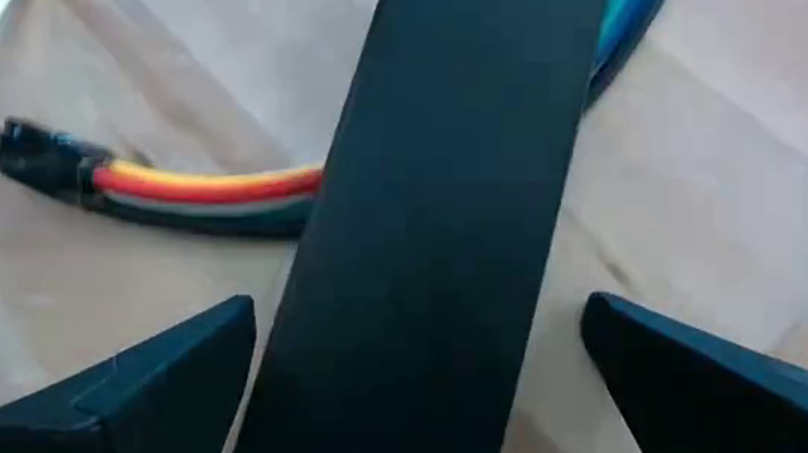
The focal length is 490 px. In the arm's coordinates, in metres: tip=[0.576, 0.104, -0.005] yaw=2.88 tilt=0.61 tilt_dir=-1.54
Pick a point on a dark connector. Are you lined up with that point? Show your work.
Dark connector: at (38, 154)
Where the gripper would land, going straight down: (428, 319)
Gap right in the image ≈ -0.105 m
Gap up in the image ≈ 0.044 m
Image right, in the arm's axes = (cos(yaw), sin(yaw)) = (cos(2.88), sin(2.88)) = (-0.966, 0.259)
Image up, in the arm's axes = (-sin(yaw), cos(yaw)) = (-0.259, -0.966)
Move = gap right × image right + gap up × image up = -0.105 × (-0.966, 0.259) + 0.044 × (-0.259, -0.966) = (0.090, -0.070) m
New position = tip + move = (0.576, 0.104) + (0.090, -0.070) = (0.666, 0.034) m
Length of the move = √(0.090² + (-0.070)²) = 0.114 m
Lined up (within 0.02 m)? 0.114 ≥ 0.02, so no
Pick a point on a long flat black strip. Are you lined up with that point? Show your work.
Long flat black strip: at (443, 222)
Where the gripper would land, going straight down: (428, 319)
Gap right in the image ≈ 0.005 m
Gap up in the image ≈ 0.018 m
Image right, in the arm's axes = (cos(yaw), sin(yaw)) = (cos(2.88), sin(2.88)) = (-0.966, 0.259)
Image up, in the arm's axes = (-sin(yaw), cos(yaw)) = (-0.259, -0.966)
Move = gap right × image right + gap up × image up = 0.005 × (-0.966, 0.259) + 0.018 × (-0.259, -0.966) = (-0.009, -0.016) m
New position = tip + move = (0.576, 0.104) + (-0.009, -0.016) = (0.567, 0.088) m
Length of the move = √((-0.009)² + (-0.016)²) = 0.018 m
Lined up (within 0.02 m)? 0.018 < 0.02, so yes
